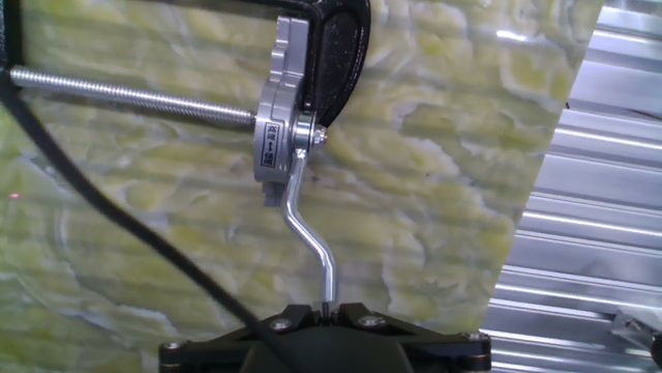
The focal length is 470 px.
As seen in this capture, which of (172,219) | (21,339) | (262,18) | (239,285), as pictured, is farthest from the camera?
(21,339)

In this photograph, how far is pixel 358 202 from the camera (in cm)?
41.0

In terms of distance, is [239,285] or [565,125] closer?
[565,125]

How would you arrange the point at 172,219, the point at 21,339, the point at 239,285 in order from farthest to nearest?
the point at 21,339, the point at 239,285, the point at 172,219

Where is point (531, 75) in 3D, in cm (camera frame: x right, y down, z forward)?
(15.2, -8.2, 36.1)

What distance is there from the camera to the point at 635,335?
1.503 feet

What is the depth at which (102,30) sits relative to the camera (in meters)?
0.352

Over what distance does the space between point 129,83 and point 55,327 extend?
0.274 m

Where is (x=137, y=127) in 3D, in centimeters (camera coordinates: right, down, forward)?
(-16.1, -4.4, 38.4)

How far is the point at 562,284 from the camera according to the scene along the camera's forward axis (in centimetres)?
44.5

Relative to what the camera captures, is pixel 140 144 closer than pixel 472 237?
Yes

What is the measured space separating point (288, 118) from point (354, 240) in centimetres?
16.9

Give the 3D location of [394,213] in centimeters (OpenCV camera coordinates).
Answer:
(5.4, 2.8, 41.3)

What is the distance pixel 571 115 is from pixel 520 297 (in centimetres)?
18.1

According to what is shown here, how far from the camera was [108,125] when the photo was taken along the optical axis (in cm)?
38.4

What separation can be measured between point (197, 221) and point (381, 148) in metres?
0.176

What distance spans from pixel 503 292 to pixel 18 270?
18.17 inches

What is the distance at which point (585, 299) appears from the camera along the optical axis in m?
0.452

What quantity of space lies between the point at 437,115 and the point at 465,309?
199 mm

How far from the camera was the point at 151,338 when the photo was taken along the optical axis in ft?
1.560

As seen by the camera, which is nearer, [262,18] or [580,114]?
[262,18]

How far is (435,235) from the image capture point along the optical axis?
1.385 feet

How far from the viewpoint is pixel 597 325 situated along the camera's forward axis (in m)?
0.465
